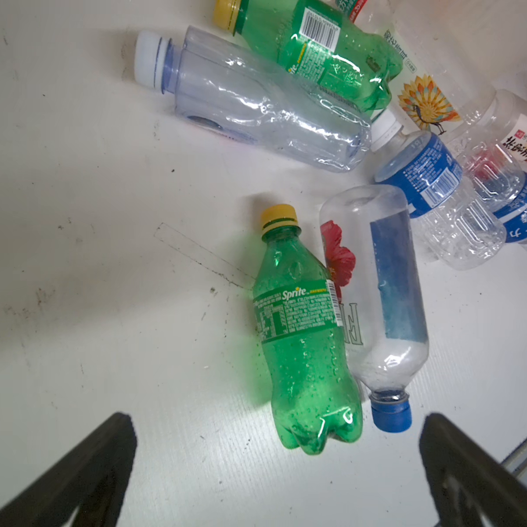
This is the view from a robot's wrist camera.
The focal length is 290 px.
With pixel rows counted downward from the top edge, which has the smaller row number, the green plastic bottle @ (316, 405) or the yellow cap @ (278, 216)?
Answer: The yellow cap
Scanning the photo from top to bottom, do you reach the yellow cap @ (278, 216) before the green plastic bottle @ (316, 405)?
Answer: Yes
